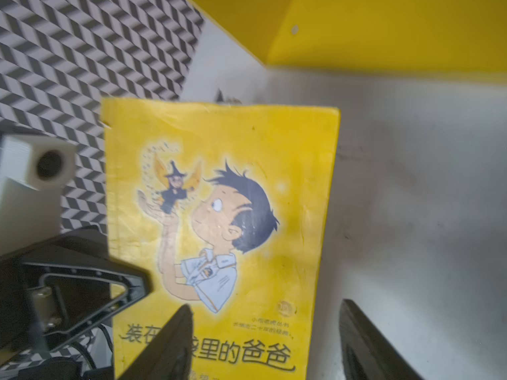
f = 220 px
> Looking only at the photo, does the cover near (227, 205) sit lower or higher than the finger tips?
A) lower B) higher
B
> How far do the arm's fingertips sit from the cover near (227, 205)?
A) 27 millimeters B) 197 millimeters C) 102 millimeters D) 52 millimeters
D
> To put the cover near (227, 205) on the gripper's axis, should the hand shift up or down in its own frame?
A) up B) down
A
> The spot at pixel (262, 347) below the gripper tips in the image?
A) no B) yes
B
